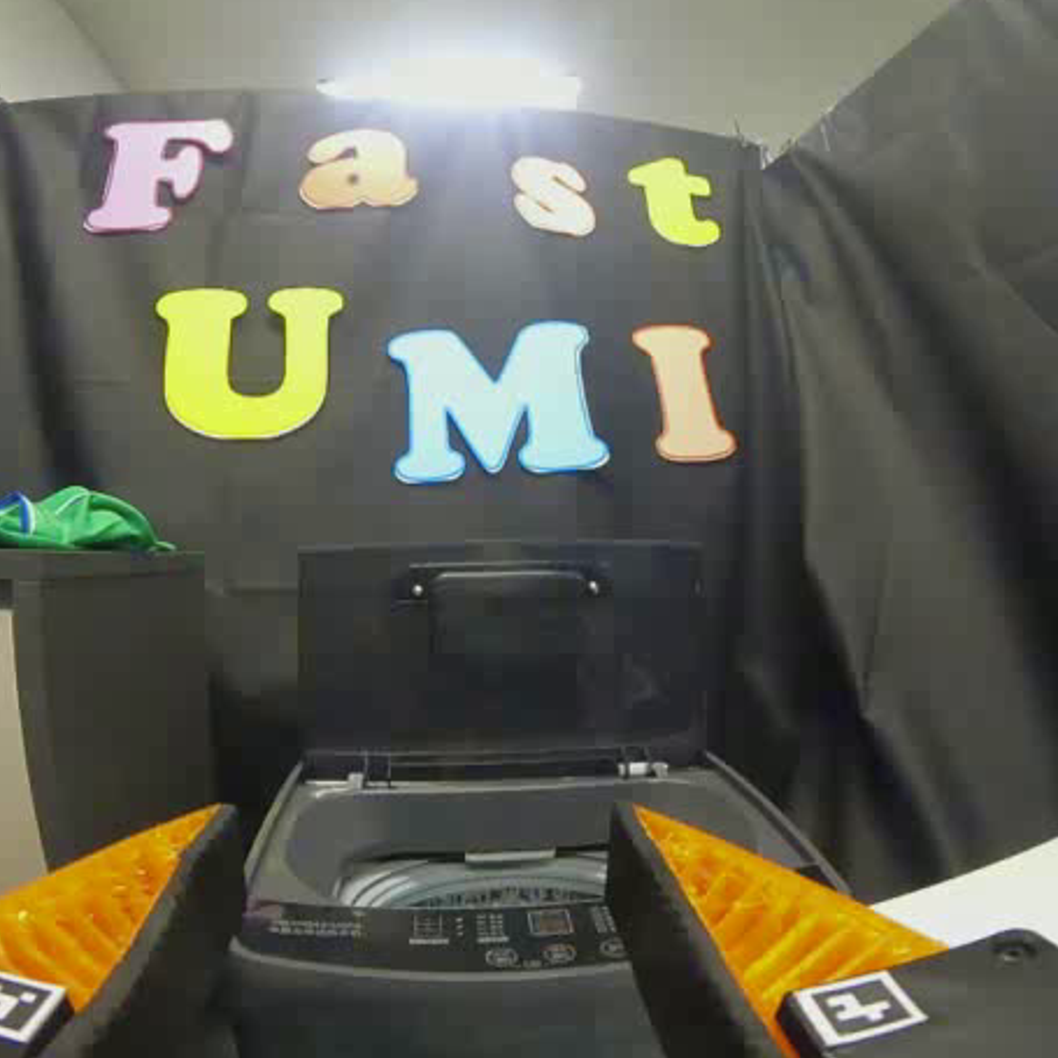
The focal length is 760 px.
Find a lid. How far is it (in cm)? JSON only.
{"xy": [505, 656], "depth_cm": 62.9}
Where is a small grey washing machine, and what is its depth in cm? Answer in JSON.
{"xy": [412, 1028], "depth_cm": 28.5}
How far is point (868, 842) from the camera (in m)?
0.959
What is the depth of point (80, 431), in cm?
112.4
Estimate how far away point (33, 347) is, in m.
1.125
